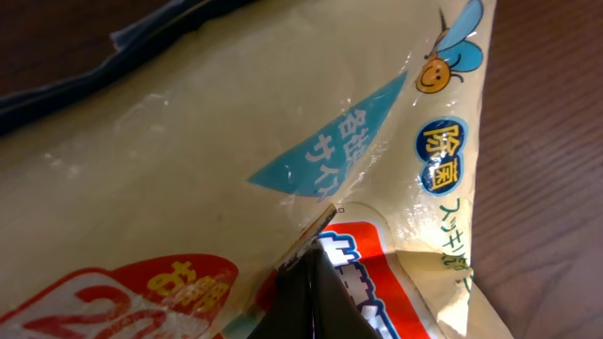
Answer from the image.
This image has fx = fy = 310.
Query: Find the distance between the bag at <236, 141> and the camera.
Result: 92 millimetres
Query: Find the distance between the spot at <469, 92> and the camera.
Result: 105 millimetres
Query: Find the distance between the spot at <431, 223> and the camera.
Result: 111 millimetres
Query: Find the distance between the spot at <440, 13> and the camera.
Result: 96 millimetres
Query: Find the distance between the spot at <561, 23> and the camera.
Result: 114 millimetres
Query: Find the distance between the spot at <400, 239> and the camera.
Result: 111 millimetres
